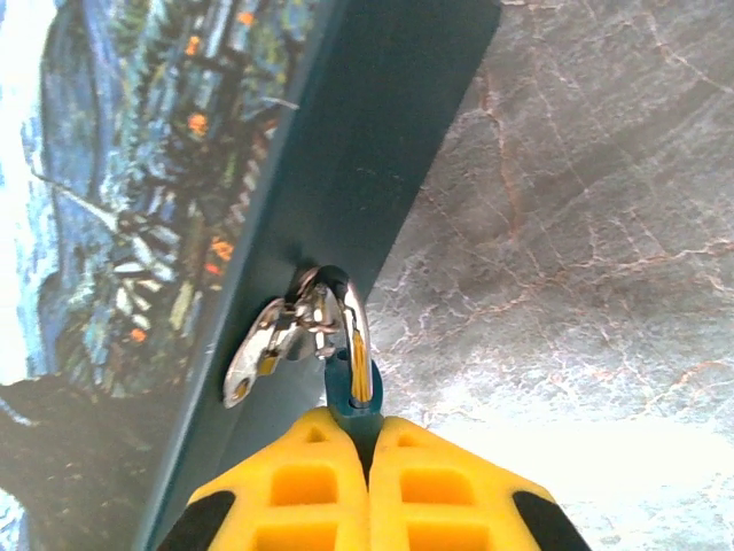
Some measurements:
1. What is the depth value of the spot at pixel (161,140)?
around 6.3 centimetres
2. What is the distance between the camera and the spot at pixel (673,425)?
around 11.2 centimetres
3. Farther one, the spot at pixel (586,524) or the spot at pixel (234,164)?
the spot at pixel (586,524)
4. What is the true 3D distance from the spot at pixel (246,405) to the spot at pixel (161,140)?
around 5.2 centimetres
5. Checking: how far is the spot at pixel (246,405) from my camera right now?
around 8.8 centimetres
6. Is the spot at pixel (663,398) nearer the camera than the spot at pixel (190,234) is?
nope
